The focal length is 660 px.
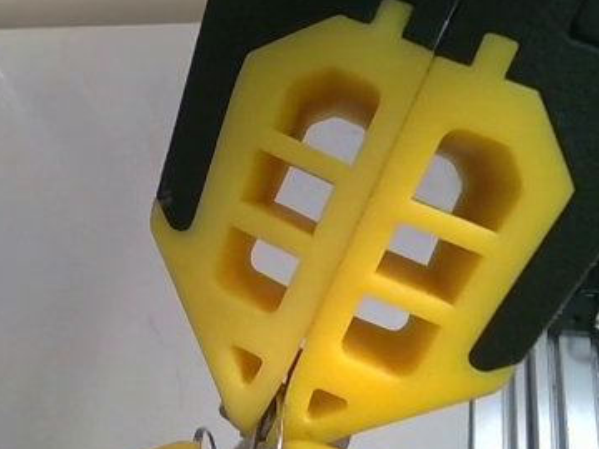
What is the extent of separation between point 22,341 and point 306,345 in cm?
54.2

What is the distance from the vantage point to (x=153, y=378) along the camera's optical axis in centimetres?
53.0

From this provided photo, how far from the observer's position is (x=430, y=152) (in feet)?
0.256

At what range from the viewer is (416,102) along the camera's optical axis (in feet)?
0.251

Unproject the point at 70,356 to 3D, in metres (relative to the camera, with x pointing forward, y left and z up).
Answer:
(0.551, 0.199, -0.115)

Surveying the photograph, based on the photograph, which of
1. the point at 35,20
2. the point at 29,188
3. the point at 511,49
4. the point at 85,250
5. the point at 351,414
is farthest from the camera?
the point at 35,20

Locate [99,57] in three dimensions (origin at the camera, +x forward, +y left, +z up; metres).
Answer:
(0.791, 0.249, 0.207)

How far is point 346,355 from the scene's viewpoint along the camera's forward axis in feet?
0.297

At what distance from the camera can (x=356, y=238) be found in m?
0.084

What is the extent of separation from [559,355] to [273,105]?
19.13 inches

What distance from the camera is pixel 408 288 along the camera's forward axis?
0.278 feet

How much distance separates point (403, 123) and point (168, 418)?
0.477 metres

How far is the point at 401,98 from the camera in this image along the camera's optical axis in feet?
0.253

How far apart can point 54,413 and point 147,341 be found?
0.314 ft

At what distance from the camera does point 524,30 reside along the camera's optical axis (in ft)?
0.234

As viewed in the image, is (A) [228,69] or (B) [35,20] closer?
(A) [228,69]

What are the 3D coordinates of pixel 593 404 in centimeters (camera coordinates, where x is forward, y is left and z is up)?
(48.6, -20.8, -12.9)

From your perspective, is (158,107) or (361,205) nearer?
(361,205)

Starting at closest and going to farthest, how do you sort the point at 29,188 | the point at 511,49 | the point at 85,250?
the point at 511,49, the point at 85,250, the point at 29,188

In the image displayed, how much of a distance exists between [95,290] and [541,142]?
56.1 cm

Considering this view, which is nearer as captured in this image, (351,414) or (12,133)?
(351,414)

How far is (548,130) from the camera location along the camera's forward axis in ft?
0.244
